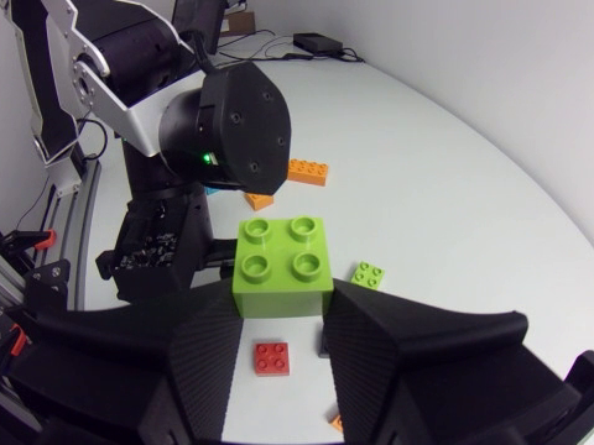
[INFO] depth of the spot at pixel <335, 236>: 371mm
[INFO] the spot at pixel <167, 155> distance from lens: 148mm
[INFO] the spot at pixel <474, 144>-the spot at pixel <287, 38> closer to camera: The spot at pixel <474, 144>
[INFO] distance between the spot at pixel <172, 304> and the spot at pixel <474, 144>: 700mm
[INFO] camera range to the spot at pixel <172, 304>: 63mm
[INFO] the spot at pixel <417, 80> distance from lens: 740mm
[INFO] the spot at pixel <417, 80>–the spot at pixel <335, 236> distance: 671mm
